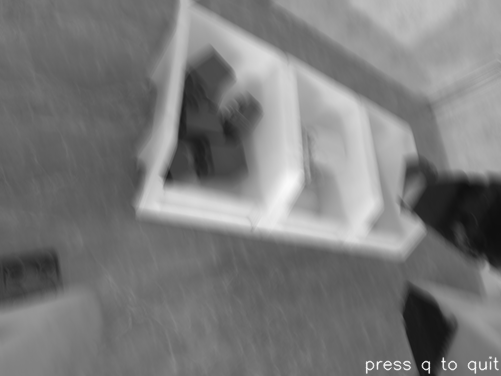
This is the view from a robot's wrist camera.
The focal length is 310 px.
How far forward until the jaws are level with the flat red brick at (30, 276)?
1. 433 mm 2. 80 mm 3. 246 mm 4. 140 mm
2
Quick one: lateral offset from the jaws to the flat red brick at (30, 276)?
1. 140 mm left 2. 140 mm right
1
